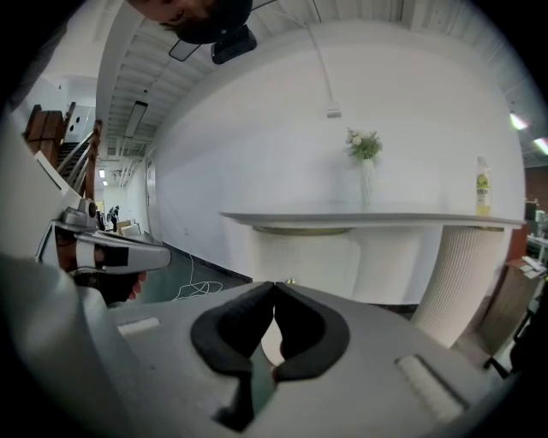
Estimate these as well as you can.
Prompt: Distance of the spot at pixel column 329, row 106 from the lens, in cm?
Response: roughly 62.1 centimeters

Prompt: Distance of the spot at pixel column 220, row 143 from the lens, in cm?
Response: roughly 106.9 centimeters

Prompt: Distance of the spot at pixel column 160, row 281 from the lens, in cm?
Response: roughly 112.5 centimeters

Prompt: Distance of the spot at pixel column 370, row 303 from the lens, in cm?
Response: roughly 65.8 centimeters

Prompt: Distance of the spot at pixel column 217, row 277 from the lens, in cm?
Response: roughly 124.2 centimeters

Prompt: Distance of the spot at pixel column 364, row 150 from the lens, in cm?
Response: roughly 49.4 centimeters

